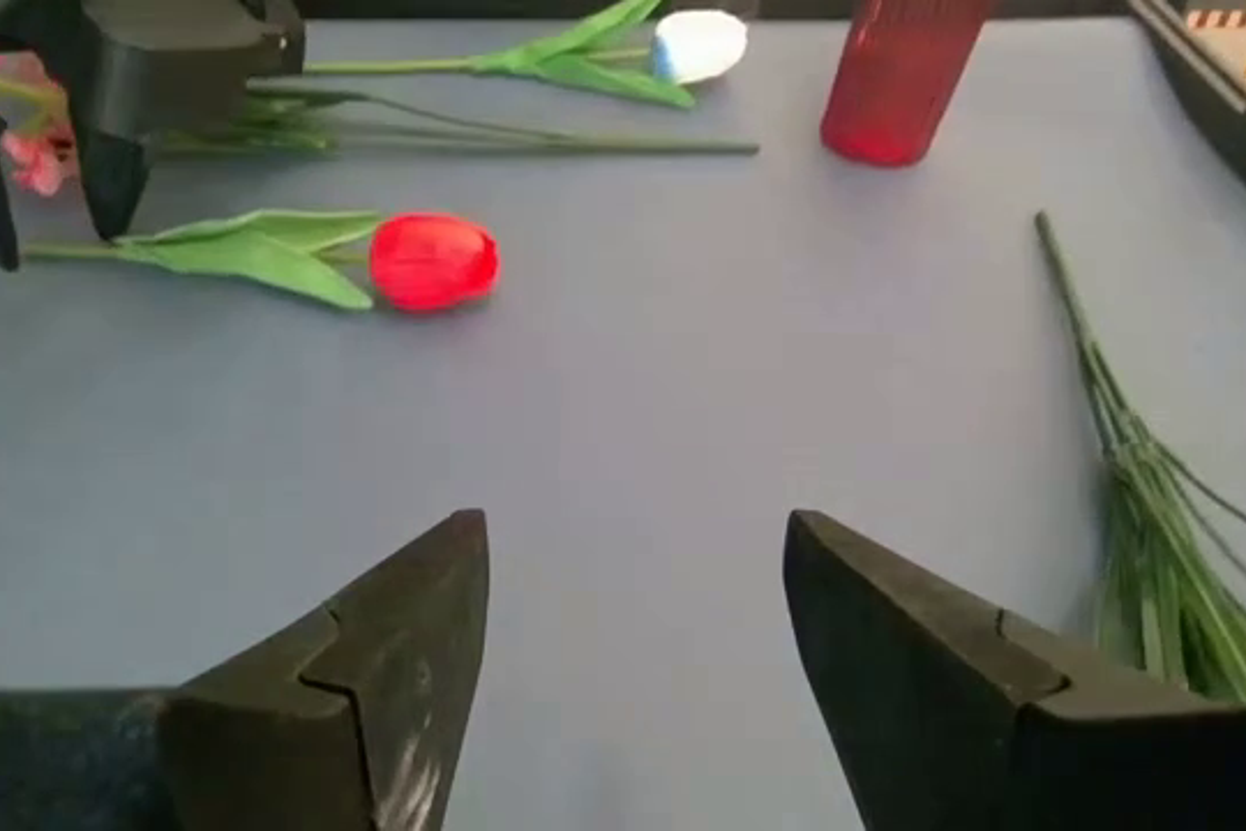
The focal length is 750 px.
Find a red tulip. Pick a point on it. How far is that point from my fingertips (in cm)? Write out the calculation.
Where the fingertips would meet: pixel (647, 549), depth ≈ 10.9 cm
Red tulip: pixel (432, 261), depth ≈ 26.5 cm
Forward = object depth − fingertip depth = 26.5 − 10.9 = 15.6 cm
Right of the fingertips ≈ -6.1 cm
Down from the fingertips ≈ -7.5 cm
Straight-line distance = √(forward² + right² + down²) = √(15.6² + (-6.1)² + (-7.5)²) = 18.4 cm
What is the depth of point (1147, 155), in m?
0.350
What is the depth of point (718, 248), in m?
0.308
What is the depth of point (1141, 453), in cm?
23.7
